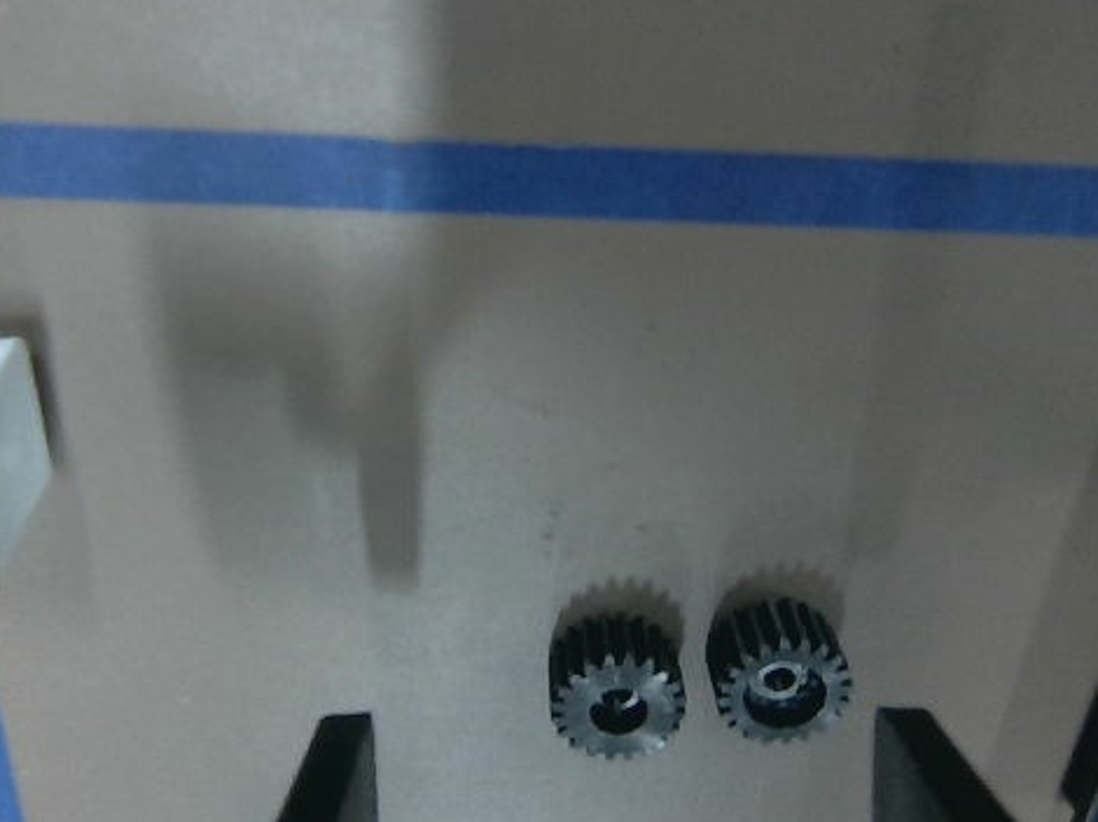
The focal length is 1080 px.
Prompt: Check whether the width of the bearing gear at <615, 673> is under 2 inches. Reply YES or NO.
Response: YES.

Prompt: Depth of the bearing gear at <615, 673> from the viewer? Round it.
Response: 7 inches.

